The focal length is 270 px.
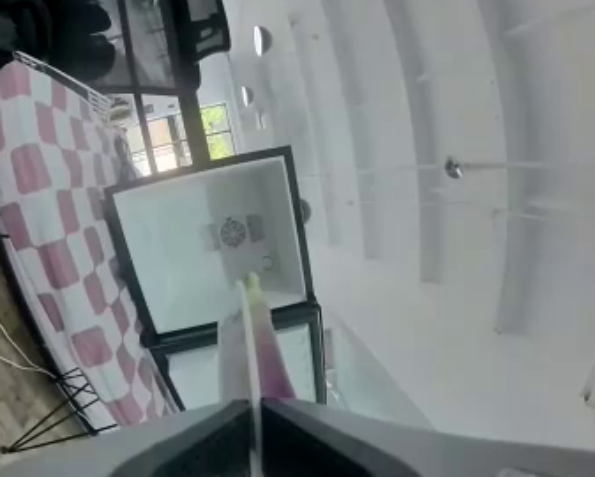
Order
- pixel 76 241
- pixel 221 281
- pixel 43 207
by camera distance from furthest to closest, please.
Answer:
pixel 221 281 → pixel 76 241 → pixel 43 207

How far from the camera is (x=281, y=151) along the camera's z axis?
0.65 metres

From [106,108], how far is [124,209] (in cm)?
41.8

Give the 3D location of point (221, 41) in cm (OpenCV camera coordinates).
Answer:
(-24.8, -74.3, 86.6)

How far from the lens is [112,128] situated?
71.8 centimetres

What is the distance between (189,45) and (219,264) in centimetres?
81.9

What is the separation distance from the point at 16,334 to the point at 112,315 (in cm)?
83.2

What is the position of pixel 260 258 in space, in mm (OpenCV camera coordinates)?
(-124, 68, 893)

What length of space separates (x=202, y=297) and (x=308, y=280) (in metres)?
0.35

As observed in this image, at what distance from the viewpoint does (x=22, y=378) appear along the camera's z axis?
644 mm

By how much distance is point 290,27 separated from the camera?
491.1 centimetres

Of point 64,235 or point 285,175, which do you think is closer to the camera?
point 64,235

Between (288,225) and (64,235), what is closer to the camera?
(64,235)

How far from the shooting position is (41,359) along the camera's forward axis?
791mm

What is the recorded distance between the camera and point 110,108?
72.2 cm

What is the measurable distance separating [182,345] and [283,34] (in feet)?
20.39

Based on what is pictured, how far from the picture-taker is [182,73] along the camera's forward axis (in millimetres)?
851

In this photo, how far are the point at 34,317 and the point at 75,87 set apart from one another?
1003 millimetres

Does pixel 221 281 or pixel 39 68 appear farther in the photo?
pixel 221 281

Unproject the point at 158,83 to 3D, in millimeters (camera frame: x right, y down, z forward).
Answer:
(-473, -575, 820)

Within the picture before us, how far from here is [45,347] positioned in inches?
32.14

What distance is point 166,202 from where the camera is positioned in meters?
0.78

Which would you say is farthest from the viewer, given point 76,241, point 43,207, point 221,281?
point 221,281
